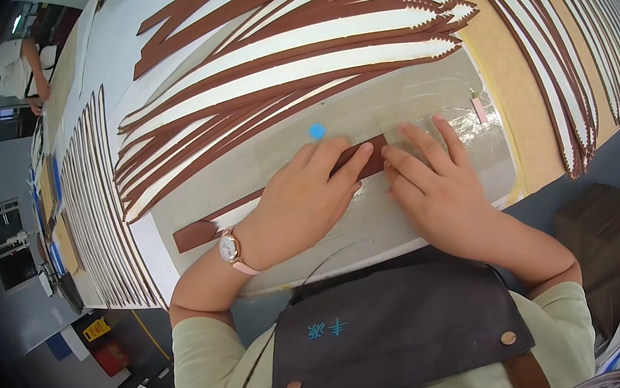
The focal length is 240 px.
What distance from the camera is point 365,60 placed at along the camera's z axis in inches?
8.40

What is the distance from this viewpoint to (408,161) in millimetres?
199

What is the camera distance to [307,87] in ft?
0.806

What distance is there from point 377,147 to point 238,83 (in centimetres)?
16.6

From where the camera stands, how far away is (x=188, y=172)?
0.317 metres

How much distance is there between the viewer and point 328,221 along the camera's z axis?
0.223 metres

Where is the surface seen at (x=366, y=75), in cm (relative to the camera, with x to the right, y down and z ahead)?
(5.9, -12.9, 23.0)

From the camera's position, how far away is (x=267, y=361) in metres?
0.185

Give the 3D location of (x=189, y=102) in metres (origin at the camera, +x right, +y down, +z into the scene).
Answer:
(-0.146, -0.107, 0.246)

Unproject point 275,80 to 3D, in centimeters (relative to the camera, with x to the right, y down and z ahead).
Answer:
(-3.7, -11.8, 22.8)

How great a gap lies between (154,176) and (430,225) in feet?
1.226

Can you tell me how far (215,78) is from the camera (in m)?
0.233

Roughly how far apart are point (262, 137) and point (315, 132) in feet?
0.217

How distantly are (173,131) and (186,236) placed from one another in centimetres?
17.0

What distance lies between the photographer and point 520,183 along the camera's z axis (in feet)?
0.671

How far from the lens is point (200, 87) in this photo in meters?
0.241
